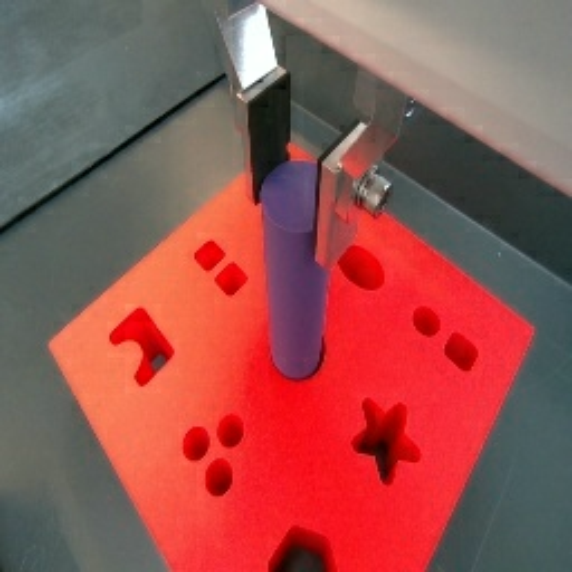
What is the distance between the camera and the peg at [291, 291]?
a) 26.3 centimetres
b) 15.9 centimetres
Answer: b
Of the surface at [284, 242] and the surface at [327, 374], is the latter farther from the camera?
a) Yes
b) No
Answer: a
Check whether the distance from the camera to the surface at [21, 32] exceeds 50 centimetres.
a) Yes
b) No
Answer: b
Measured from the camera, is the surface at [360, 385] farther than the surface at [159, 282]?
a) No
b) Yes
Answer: a
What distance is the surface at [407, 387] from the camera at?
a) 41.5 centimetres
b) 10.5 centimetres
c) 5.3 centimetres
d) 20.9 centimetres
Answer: d
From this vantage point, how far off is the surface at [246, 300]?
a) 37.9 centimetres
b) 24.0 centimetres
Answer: b
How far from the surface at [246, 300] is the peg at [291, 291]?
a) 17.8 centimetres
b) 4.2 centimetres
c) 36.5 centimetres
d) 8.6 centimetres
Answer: d
